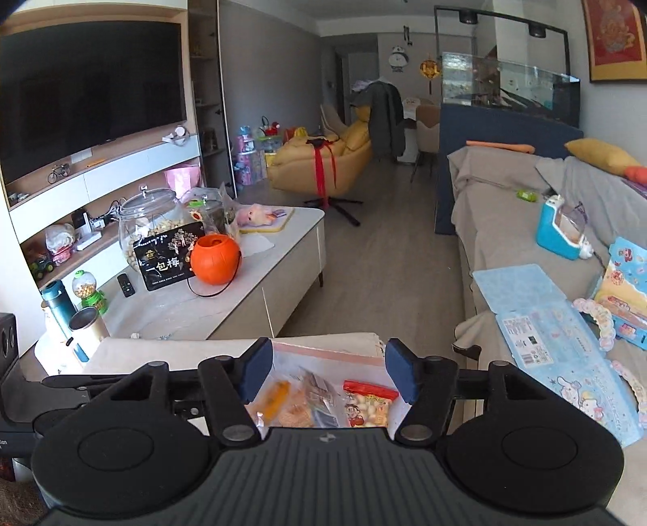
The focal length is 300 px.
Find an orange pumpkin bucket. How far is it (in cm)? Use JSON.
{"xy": [214, 259], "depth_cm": 78.3}
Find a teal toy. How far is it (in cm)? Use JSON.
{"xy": [559, 231], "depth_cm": 76.2}
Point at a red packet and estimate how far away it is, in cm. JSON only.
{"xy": [370, 401], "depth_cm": 34.6}
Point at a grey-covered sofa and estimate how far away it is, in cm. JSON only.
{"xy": [497, 226], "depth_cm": 102.8}
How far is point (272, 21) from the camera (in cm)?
294.1
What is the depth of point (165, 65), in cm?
174.1
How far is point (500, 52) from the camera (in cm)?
215.4
